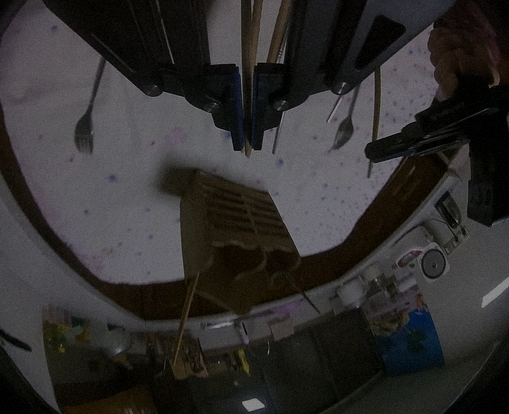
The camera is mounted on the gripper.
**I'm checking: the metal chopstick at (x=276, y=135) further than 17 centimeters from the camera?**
Yes

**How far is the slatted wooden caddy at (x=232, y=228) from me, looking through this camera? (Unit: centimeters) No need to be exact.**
22 centimeters or so.

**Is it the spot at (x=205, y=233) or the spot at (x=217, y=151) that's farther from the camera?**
The spot at (x=217, y=151) sits farther back.

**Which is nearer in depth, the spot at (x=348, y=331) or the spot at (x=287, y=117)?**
I'd say the spot at (x=287, y=117).

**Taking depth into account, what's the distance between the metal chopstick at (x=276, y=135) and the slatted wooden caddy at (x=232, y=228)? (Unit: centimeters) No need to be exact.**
Close to 14 centimeters.

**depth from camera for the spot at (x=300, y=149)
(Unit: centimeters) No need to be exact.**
29 centimeters.

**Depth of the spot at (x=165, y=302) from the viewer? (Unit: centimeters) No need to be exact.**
99 centimeters, roughly.

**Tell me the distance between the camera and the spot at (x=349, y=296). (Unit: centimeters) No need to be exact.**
Close to 144 centimeters.

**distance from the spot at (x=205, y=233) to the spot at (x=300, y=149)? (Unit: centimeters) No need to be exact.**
Best guess: 19 centimeters.

